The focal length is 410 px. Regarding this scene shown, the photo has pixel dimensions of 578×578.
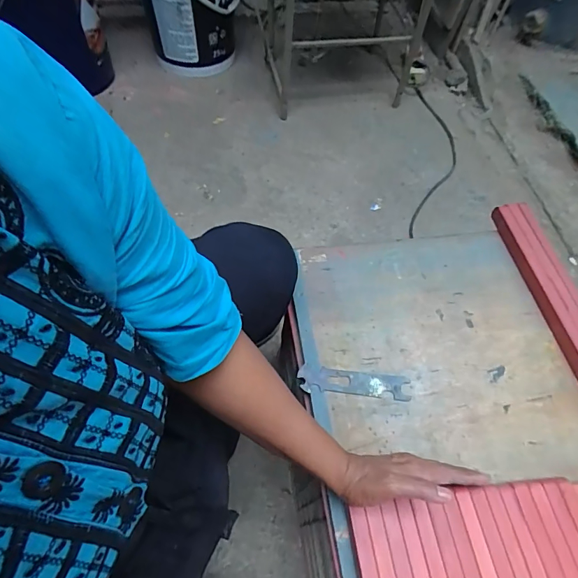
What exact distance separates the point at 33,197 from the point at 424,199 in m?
1.077

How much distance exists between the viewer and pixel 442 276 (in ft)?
1.930

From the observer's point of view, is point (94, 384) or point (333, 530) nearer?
point (94, 384)

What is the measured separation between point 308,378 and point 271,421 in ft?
0.451

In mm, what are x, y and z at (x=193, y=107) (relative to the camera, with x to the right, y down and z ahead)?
(-288, -548, 1235)

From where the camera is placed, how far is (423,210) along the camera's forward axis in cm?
109.4

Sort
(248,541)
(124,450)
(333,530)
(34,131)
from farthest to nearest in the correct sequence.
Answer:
(248,541), (333,530), (124,450), (34,131)

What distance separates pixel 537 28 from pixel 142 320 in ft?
5.738

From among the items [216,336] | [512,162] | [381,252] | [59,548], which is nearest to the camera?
[59,548]

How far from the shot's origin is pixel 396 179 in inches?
43.44

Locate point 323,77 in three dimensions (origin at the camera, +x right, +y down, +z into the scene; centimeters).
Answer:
(11.4, -68.7, 133.3)

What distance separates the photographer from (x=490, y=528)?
1.347 ft

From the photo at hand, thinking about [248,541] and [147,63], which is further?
[147,63]

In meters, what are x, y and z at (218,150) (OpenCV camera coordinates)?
(-0.196, -0.384, 1.133)

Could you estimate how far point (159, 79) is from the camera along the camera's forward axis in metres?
1.288

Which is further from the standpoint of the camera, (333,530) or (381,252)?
(381,252)

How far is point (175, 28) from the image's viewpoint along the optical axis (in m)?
1.149

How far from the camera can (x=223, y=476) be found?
0.491 meters

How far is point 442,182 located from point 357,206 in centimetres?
26.4

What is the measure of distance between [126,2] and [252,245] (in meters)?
1.302

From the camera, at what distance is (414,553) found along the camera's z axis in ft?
1.303

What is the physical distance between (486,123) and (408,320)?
1065mm

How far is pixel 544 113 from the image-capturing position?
130.9cm
